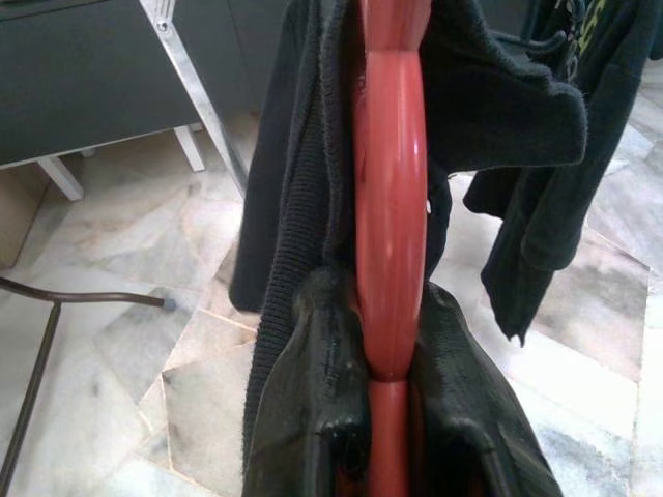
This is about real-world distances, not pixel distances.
- Work out how far the spot at pixel (307, 231) is from the spot at pixel (507, 126).
- 53 millimeters
- Work out how far the spot at pixel (164, 434) is from the camera's viewpoint.
- 827 millimeters
- Does the spot at pixel (558, 58) appear deeper in the image than the spot at pixel (354, 318)? Write 1 for yes and 0 for no.
- 1
- Looking at this photo, what's the depth of the spot at pixel (192, 471)?
- 776 millimeters
- Going by depth from the camera, is the spot at pixel (375, 470) the nearer one relative to the spot at pixel (507, 126)? Write 1 for yes and 0 for no.
- 1
- Please tell me the depth of the spot at pixel (307, 231) as seen from the camera.
- 98 millimeters
- What's the length of the vector from the spot at pixel (192, 471) to the spot at pixel (375, 470)?
- 853 millimeters
